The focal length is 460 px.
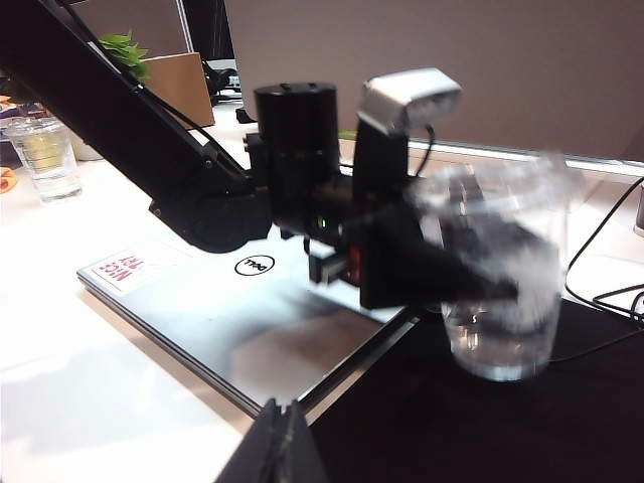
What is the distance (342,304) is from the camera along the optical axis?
374mm

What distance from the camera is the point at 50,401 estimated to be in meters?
0.336

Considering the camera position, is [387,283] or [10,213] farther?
[10,213]

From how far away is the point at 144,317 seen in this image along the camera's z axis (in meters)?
0.389

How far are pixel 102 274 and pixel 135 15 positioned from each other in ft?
3.588

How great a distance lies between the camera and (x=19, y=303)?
0.471 metres

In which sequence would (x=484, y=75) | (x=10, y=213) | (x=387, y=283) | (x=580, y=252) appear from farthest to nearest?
(x=10, y=213) → (x=484, y=75) → (x=580, y=252) → (x=387, y=283)

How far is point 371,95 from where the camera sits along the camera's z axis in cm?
25.5

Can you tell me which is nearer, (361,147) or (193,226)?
(361,147)

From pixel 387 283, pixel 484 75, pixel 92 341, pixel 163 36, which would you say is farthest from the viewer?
pixel 163 36

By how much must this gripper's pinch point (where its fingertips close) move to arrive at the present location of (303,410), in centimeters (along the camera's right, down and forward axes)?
(-0.7, 7.1, 19.6)

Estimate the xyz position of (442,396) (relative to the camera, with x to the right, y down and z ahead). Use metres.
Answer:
(0.073, 0.100, 0.291)

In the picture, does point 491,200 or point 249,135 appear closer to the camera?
point 491,200

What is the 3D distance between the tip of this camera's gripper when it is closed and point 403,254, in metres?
0.171

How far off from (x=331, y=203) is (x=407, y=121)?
0.082 meters

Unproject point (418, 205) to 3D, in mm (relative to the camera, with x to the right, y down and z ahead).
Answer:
(51, -19, 259)

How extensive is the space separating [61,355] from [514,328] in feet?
1.163

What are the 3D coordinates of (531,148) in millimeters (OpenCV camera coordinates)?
(297, -133, 669)

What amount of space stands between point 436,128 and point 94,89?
0.590 metres

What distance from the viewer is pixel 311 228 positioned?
330 mm

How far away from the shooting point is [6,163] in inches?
39.04

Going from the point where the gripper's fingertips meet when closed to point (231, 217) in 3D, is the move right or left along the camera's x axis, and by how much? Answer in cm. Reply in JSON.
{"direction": "left", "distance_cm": 6.1}

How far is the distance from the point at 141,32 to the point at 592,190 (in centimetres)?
124.1

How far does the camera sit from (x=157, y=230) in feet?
1.972

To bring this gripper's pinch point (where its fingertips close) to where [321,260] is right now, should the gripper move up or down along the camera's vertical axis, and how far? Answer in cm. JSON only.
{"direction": "up", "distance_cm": 2.5}

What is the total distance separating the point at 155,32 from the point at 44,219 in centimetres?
82.8

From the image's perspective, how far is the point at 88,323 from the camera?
42.4 centimetres
